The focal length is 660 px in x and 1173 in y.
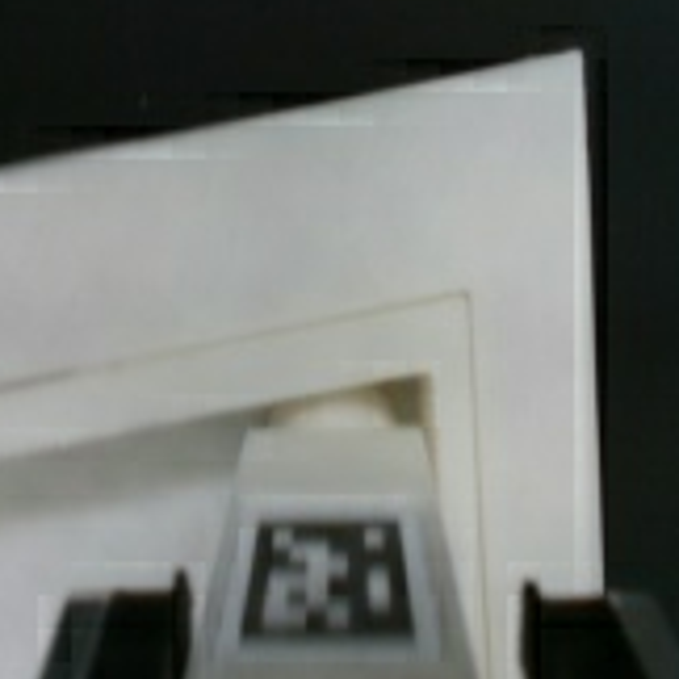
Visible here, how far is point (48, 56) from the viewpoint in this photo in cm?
13.1

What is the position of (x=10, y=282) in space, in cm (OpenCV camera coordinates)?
(-5.4, -0.5, 10.6)

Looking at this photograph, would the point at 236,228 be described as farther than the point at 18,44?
No

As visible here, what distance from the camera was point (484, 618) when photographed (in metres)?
0.115

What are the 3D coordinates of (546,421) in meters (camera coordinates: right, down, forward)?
(0.034, 0.008, 0.111)

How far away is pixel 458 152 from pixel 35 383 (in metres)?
0.073

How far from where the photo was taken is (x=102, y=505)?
14.0 centimetres

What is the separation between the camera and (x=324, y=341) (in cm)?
10.9

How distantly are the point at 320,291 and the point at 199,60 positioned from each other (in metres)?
0.045

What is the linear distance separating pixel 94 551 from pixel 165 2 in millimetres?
67

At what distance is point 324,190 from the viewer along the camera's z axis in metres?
0.106

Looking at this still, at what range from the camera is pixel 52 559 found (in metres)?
0.141

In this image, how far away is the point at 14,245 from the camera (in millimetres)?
106

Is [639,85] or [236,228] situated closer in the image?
[236,228]

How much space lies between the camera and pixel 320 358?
0.109 meters

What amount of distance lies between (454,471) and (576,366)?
0.072 ft

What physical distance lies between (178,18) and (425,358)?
0.064 m

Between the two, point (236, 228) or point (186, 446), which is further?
point (186, 446)

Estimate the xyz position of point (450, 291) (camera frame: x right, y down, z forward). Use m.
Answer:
(0.018, -0.004, 0.108)

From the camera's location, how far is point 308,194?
0.106 meters
